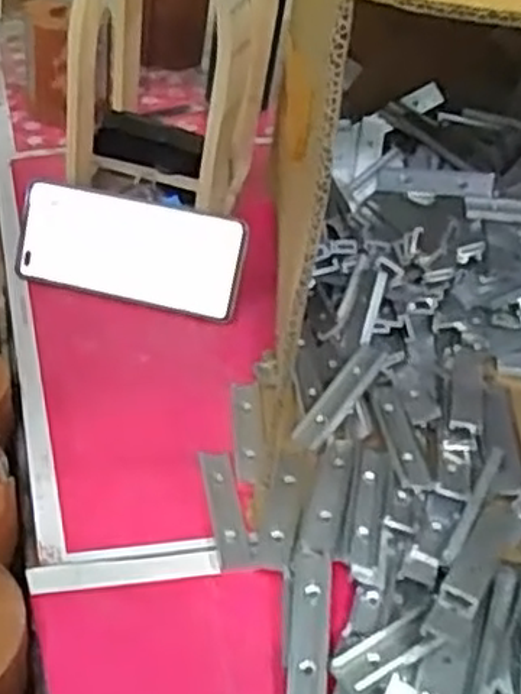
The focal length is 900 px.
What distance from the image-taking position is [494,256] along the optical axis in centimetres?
64.2

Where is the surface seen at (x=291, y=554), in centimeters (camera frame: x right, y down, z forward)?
(1.4, 11.0, 50.5)

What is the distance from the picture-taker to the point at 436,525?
52.2 centimetres

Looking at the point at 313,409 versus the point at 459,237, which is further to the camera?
the point at 459,237

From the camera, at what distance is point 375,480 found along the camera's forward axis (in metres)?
0.533

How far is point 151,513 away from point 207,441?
66 millimetres

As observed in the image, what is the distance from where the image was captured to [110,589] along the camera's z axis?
48.1 cm

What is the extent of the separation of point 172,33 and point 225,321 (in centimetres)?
41.1

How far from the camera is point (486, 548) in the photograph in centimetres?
51.5

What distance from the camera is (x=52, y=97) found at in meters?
0.795

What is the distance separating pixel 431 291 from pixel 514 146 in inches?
4.84

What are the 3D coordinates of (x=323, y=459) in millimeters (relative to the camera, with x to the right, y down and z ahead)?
(35, 65, 552)

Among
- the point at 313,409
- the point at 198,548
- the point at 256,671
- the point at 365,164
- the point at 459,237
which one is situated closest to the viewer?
the point at 256,671

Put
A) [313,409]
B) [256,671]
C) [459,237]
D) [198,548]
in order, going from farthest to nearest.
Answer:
[459,237]
[313,409]
[198,548]
[256,671]

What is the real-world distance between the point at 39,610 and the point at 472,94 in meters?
0.485

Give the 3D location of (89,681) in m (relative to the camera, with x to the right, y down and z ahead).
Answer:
(-0.085, 0.161, 0.446)

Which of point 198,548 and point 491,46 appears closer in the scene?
point 198,548

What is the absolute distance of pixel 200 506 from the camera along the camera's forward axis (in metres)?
0.529

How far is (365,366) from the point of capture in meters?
0.573

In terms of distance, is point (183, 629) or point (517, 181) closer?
point (183, 629)

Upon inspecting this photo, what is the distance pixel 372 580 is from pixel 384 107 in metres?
0.365

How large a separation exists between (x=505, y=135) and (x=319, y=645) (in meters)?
0.374

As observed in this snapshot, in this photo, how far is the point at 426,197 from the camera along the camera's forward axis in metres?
0.666
